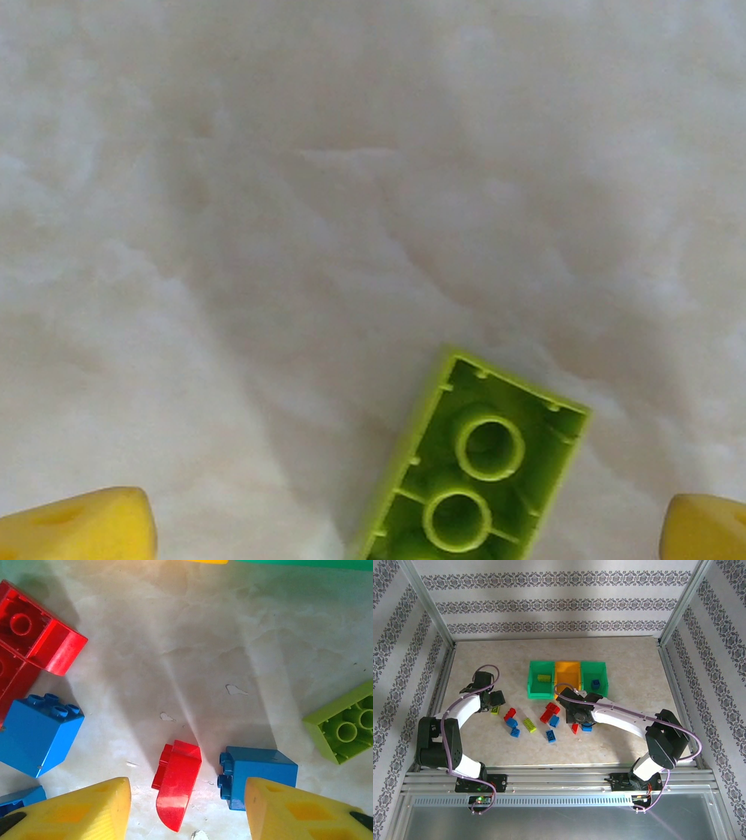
The yellow-green lego seen at <458, 520> sits 12.7 cm from the camera.
Judging by eye, the spot at <215, 158> is 14.1 cm from the camera.
The distance from the camera to the spot at <95, 278> is 14.1 cm.
